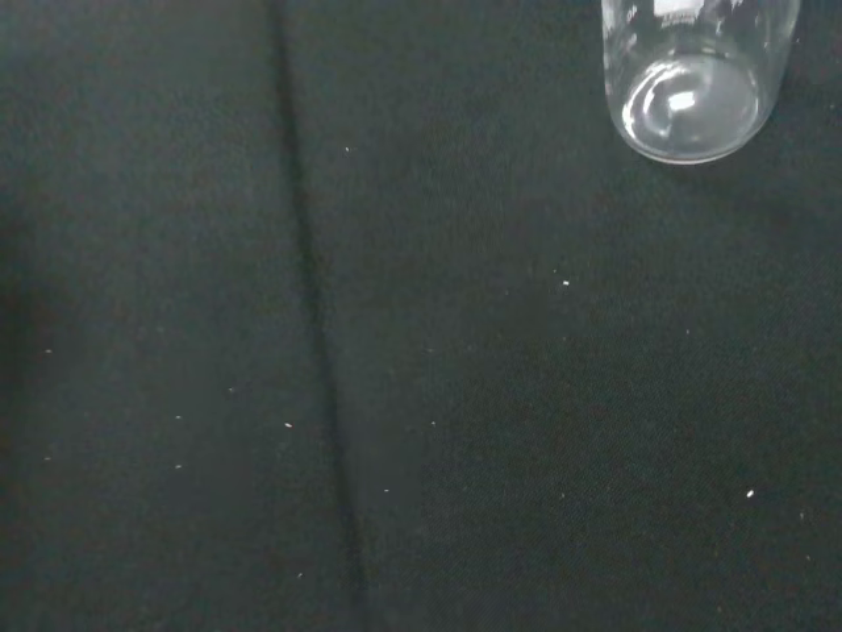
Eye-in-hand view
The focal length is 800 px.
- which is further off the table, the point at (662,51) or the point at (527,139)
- the point at (662,51)
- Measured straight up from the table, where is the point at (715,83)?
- 3.1 centimetres
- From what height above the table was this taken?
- 22.2 centimetres
